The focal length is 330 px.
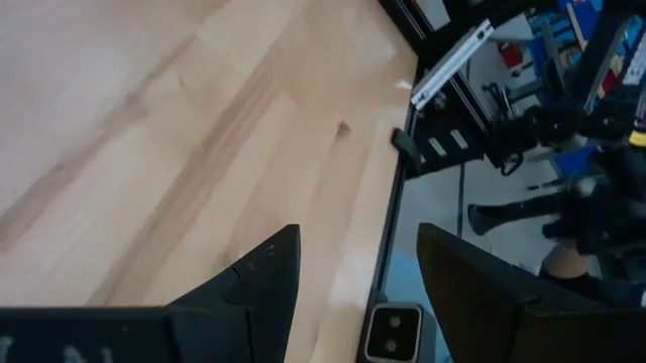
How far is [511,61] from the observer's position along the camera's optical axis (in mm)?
4572

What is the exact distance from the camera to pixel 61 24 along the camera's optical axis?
17.1 cm

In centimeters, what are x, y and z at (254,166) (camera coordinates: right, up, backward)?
(-5.1, 1.3, -23.4)

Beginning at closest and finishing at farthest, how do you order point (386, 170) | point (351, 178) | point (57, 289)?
point (57, 289) → point (351, 178) → point (386, 170)

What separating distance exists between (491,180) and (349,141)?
3.241 m

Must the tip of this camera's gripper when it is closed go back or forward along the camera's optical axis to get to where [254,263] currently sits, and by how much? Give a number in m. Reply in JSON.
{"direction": "back", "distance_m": 0.035}

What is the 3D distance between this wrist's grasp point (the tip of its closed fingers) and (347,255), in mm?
173

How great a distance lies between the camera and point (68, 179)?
0.508 feet

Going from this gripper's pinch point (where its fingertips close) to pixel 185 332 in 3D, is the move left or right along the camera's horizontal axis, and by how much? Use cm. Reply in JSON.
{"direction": "left", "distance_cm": 2.6}

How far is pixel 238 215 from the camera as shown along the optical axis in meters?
0.215

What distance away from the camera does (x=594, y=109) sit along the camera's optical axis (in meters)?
0.504

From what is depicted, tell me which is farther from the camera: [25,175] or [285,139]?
[285,139]

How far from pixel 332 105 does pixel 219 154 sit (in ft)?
0.460

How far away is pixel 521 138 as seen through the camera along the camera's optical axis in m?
0.578

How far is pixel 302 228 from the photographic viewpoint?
25.0 centimetres

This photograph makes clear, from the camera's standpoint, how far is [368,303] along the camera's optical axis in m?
0.278

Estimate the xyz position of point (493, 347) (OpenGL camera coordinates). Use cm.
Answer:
(3.3, -3.2, -6.4)

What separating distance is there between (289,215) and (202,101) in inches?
3.93

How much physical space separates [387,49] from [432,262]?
0.406 meters

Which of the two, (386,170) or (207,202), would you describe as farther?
(386,170)

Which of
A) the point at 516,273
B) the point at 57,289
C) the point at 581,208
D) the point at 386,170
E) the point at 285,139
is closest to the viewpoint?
the point at 516,273

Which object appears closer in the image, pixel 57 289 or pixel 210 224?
pixel 57 289

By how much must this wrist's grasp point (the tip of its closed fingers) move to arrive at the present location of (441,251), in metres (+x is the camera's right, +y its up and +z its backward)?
(0.020, 0.002, 0.024)

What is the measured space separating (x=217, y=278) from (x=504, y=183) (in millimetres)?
3843

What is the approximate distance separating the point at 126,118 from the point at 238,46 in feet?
0.362

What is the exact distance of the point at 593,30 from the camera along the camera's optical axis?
0.537m

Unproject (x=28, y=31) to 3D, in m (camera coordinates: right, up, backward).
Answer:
(-0.146, 0.076, -0.160)
